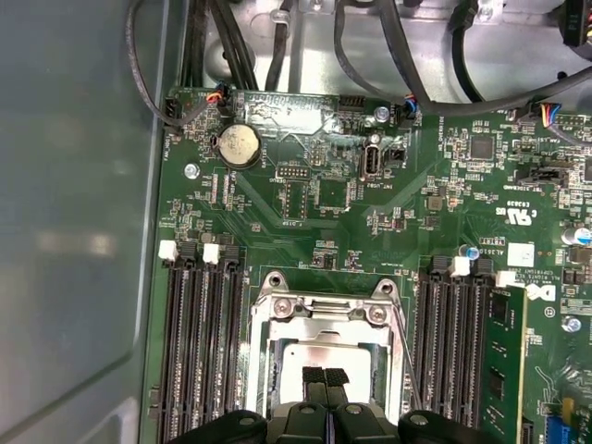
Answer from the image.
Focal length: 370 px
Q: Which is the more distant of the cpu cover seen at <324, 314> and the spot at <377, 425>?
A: cpu cover seen at <324, 314>
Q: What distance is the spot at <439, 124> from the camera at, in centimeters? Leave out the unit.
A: 18.6
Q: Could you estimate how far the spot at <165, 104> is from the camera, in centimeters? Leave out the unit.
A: 18.0
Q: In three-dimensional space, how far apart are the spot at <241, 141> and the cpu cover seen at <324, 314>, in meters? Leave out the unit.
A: 0.094
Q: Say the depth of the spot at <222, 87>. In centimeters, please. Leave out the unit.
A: 17.1
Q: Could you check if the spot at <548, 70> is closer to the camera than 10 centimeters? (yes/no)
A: No.
